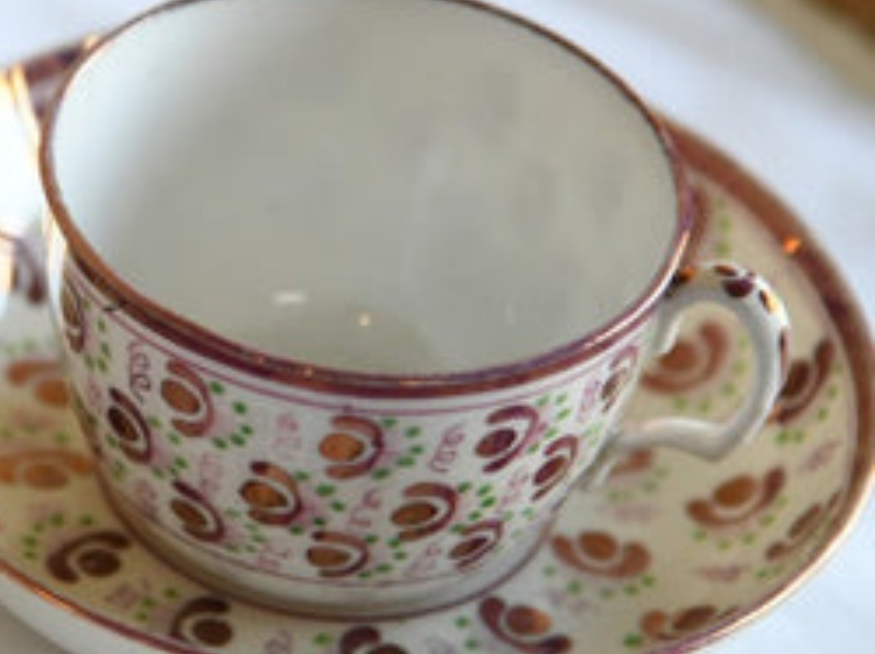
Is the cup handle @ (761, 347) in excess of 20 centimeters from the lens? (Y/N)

Y

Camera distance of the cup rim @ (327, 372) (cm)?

Around 53.2 centimeters

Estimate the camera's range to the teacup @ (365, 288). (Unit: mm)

Around 614 millimeters

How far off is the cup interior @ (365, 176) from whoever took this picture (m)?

Around 0.616 meters

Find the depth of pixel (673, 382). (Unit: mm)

Around 618 millimeters

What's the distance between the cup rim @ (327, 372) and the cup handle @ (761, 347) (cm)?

Around 6.7 centimeters

